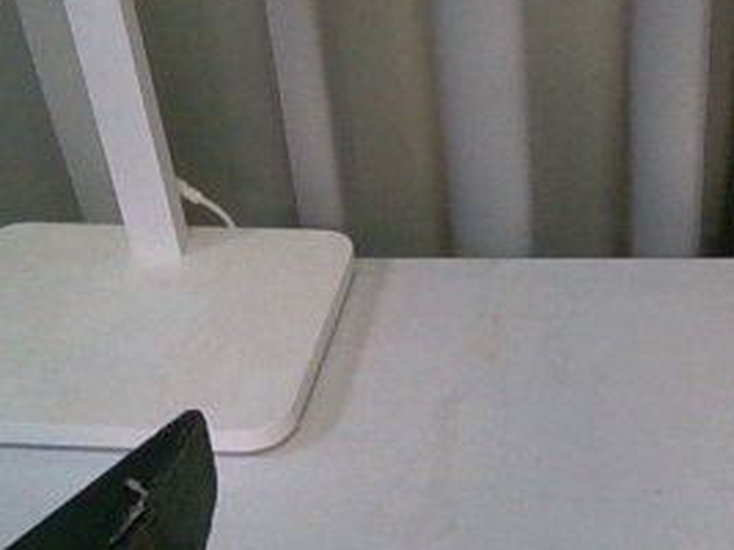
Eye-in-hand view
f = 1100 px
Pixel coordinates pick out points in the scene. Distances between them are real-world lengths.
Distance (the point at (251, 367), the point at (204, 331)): 3.9 centimetres.
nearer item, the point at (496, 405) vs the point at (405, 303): The point at (496, 405).
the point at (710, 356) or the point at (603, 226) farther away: The point at (603, 226).
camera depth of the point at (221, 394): 49.3 centimetres.
